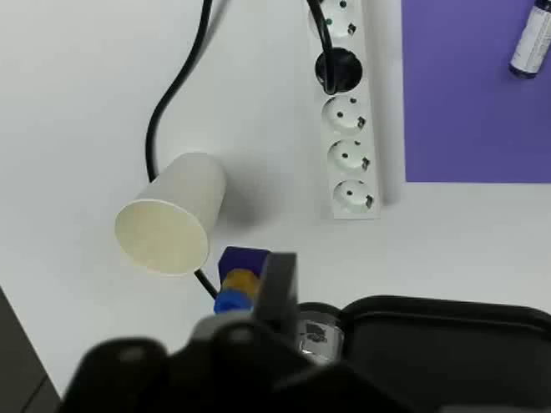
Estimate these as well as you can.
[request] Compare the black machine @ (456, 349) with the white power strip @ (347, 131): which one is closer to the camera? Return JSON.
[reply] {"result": "white power strip"}
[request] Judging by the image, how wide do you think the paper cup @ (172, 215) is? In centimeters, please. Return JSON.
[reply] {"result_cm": 7.4}
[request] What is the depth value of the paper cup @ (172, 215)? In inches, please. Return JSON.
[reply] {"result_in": 21.3}
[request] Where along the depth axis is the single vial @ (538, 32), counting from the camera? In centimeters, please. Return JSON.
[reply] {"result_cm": 48.5}
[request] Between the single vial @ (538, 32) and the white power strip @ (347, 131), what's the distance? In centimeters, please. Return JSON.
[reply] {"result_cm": 17.8}
